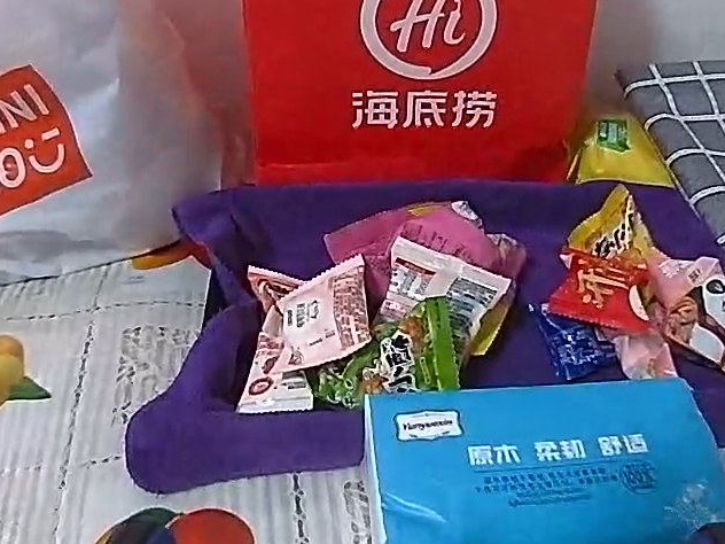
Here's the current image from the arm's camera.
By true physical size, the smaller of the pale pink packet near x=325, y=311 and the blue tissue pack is the pale pink packet.
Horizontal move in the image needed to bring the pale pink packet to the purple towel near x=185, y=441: left.
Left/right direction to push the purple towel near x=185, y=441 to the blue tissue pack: right.
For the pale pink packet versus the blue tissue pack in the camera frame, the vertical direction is up.
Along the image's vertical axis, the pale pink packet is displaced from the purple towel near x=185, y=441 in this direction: up.
